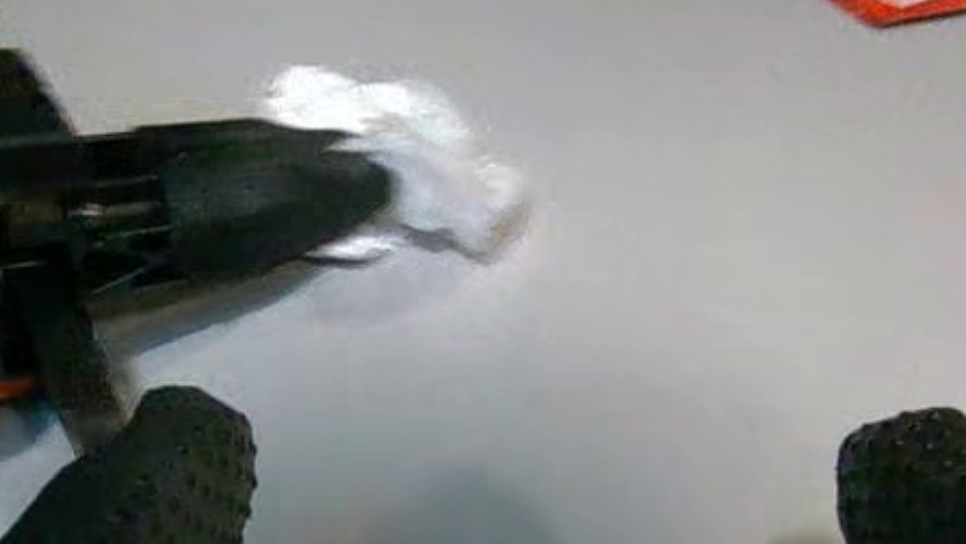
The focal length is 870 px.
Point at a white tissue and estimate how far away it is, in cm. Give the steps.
Position in the image: (455, 196)
Edge pixels: (395, 83), (395, 250)
Size in the image = 250 - 83 = 167 px
Actual size ≈ 4.3 cm
Distance from the camera = focal length × actual size / size in the image = 870 × 4.3 / 167 = 22.4 cm
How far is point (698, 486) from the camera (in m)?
0.159
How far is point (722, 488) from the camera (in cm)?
15.9
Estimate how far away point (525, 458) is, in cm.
16.7
